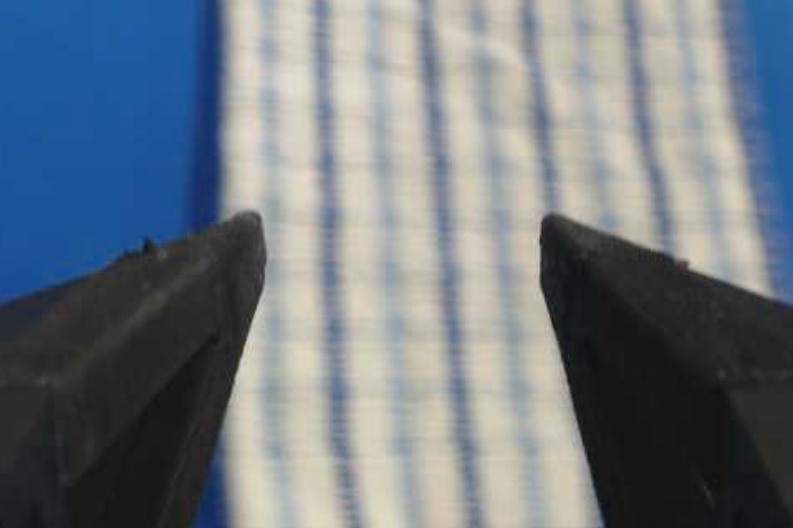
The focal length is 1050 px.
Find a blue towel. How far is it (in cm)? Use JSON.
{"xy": [480, 38], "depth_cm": 26.1}
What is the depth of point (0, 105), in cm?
24.4
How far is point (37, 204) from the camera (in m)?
0.238
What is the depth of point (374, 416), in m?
0.230
